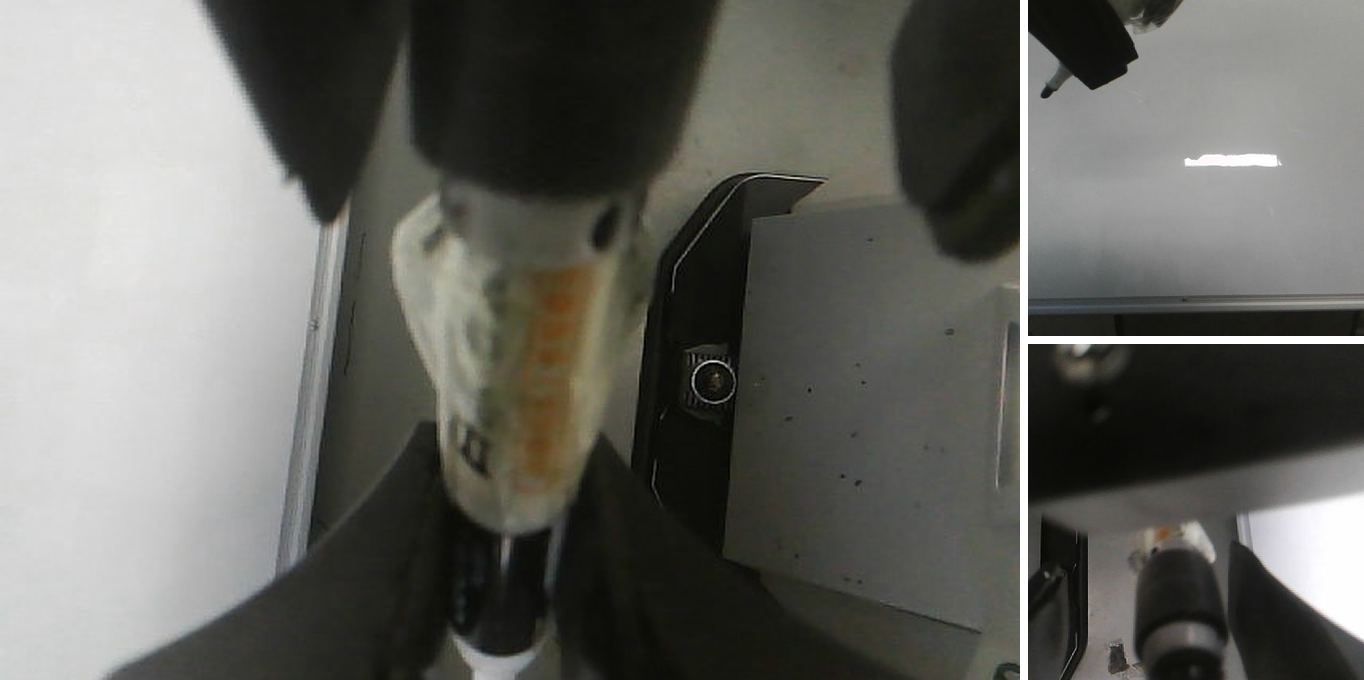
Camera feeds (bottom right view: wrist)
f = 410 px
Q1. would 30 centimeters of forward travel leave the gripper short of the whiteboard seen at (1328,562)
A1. no

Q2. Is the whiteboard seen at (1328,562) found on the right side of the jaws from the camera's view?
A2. yes

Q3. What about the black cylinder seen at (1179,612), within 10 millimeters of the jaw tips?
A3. no

